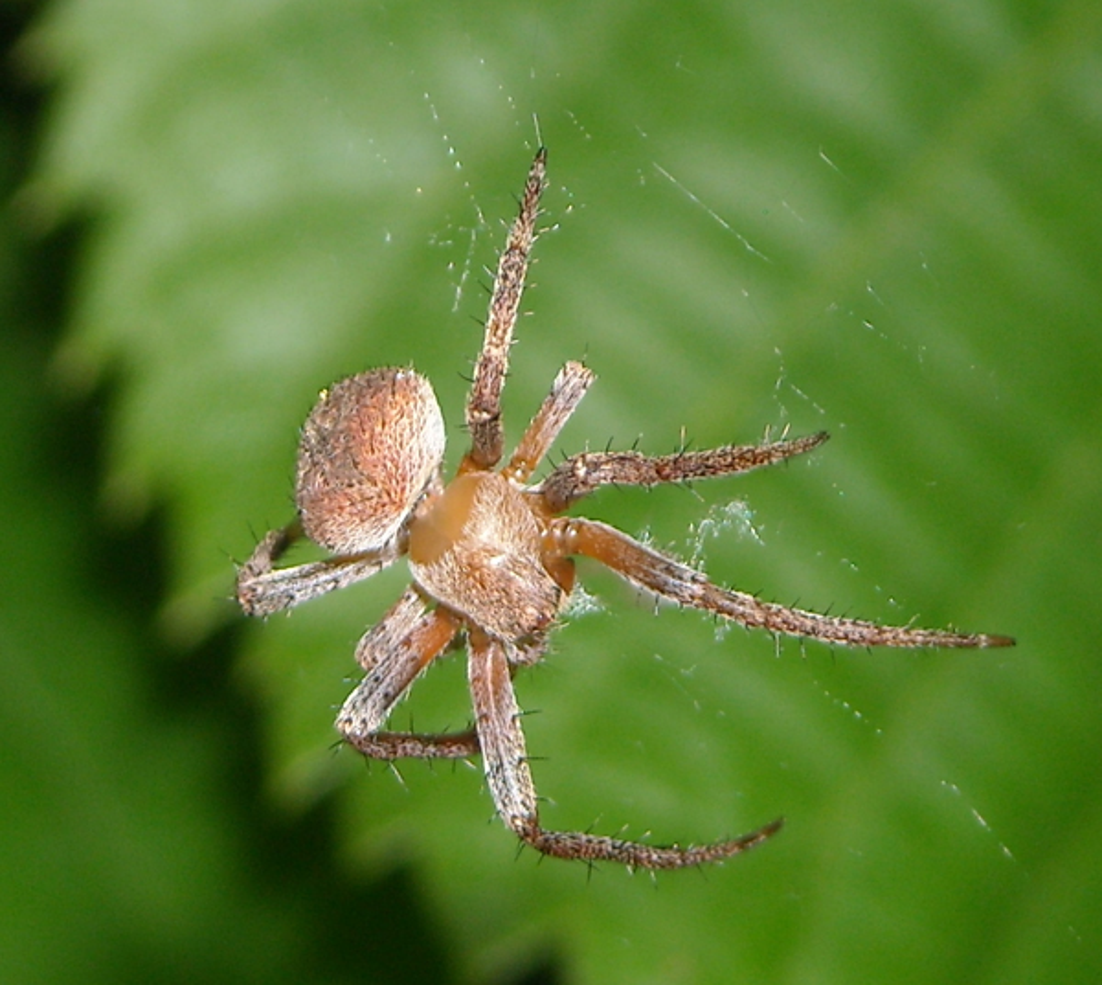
the spider at pixel (496, 557) depth value (m):
0.05
